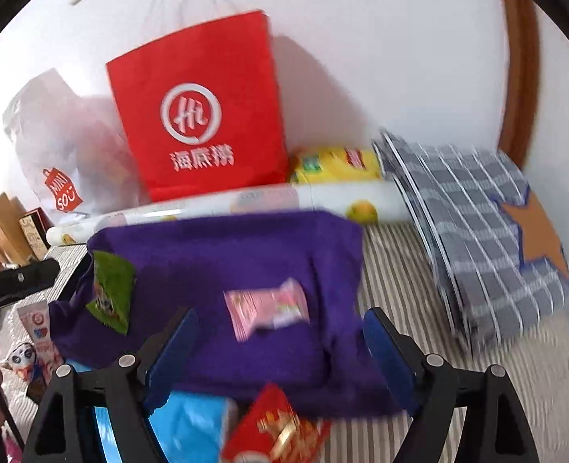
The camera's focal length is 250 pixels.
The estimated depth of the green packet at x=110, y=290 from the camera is 20.4 centimeters.
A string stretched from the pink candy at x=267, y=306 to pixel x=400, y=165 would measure 21.6 centimeters.
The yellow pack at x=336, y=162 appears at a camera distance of 35.4 centimeters.
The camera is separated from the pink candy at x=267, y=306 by 19.4 centimeters.
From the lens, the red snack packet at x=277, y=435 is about 10.2 centimeters away.
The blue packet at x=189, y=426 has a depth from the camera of 9.5 centimeters.
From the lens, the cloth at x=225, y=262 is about 26.9 centimeters away.
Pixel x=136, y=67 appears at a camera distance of 22.2 centimeters.
